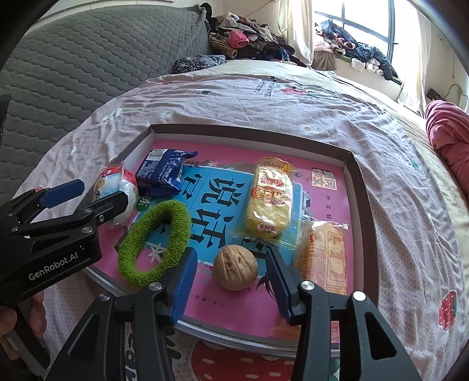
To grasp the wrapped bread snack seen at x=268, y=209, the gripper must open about 0.038 metres.
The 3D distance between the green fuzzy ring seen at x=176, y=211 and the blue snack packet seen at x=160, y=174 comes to 0.059 metres.
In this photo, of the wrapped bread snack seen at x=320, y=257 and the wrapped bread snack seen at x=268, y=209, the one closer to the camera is the wrapped bread snack seen at x=320, y=257.
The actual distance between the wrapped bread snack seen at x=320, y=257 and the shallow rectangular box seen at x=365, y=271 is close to 0.055 metres.
